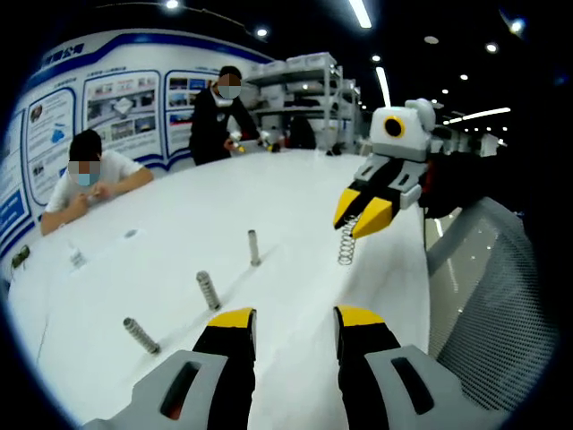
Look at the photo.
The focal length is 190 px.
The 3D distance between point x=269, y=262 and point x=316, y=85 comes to 406.1 centimetres.
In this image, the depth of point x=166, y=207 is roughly 48.6 centimetres.
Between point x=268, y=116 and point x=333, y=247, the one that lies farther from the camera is point x=268, y=116.
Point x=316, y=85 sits 317.5 centimetres from the camera.
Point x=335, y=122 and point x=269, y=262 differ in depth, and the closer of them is point x=269, y=262.
